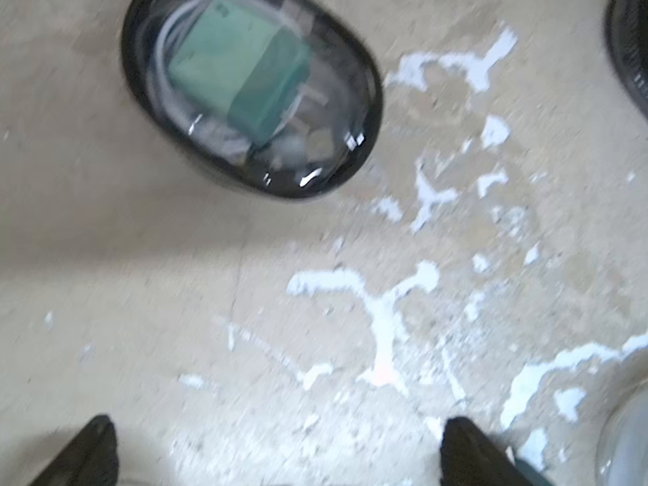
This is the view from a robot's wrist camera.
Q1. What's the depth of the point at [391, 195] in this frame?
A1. Approximately 211 millimeters.

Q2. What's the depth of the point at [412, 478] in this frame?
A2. Approximately 222 millimeters.

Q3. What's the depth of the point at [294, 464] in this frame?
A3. Approximately 210 millimeters.

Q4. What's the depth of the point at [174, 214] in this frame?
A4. Approximately 191 millimeters.

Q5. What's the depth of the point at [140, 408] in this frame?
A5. Approximately 194 millimeters.

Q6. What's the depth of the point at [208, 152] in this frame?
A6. Approximately 162 millimeters.

